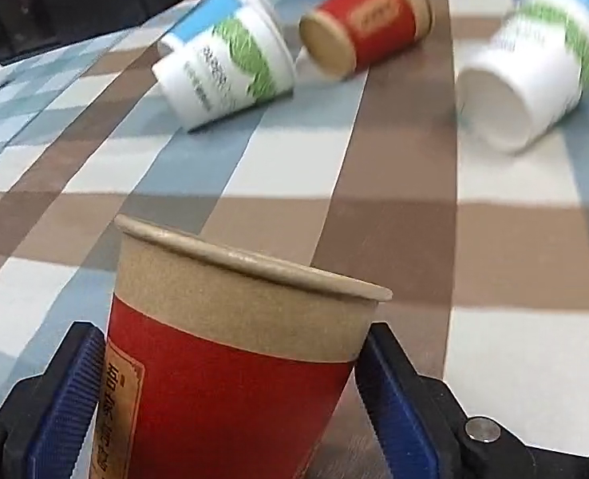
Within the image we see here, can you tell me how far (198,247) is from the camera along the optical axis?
0.088 m

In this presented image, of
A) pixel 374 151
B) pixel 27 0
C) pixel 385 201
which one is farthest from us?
pixel 27 0

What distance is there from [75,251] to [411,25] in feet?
0.920

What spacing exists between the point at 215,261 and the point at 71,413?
4.3 cm

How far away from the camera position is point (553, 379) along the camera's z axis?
160 millimetres

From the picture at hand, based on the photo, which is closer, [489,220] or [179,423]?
[179,423]

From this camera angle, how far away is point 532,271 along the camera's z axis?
0.196 metres

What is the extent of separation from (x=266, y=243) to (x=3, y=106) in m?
0.774

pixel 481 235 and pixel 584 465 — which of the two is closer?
pixel 584 465

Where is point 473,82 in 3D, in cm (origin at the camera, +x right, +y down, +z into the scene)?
(9.8, -8.2, 24.1)

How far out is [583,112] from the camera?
0.265 m

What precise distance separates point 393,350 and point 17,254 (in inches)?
10.45

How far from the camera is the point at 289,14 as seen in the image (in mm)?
494

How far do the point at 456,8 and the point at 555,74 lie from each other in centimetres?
23.5

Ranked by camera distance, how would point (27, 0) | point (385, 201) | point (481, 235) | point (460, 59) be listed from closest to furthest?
point (481, 235) < point (385, 201) < point (460, 59) < point (27, 0)

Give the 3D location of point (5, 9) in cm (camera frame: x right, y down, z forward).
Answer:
(-147.8, -120.3, 201.6)

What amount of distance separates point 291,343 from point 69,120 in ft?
1.312

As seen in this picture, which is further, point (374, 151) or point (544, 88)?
point (374, 151)

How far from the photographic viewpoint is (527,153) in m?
0.250

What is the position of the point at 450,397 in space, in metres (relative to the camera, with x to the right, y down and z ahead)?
(0.032, 0.032, 0.093)

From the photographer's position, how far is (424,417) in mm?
86

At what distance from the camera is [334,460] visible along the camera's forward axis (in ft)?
0.522

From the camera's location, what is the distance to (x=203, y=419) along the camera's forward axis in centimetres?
9.3
